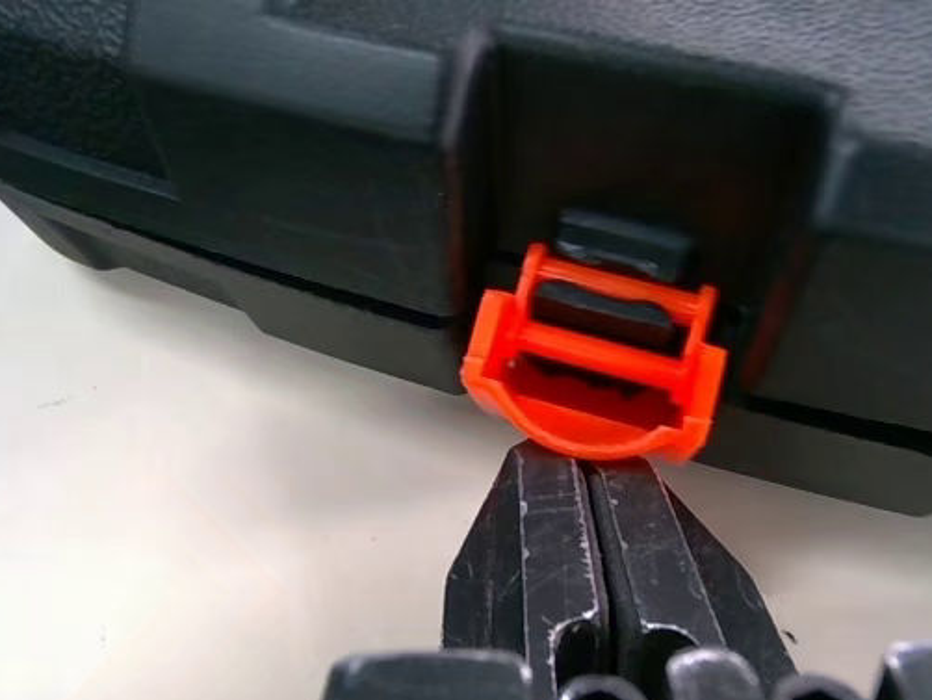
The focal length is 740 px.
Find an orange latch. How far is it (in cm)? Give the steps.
Location: (593, 355)
Endpoints: (472, 328), (720, 392)
Apparent size = √((720 - 472)² + (392 - 328)²) = 256 px
Real size ≈ 2.7 cm
Distance from the camera = focal length · real size / apparent size = 740 · 2.7 / 256 = 7.8 cm
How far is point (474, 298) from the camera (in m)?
0.095
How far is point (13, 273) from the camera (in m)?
0.138
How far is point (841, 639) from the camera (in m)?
0.101
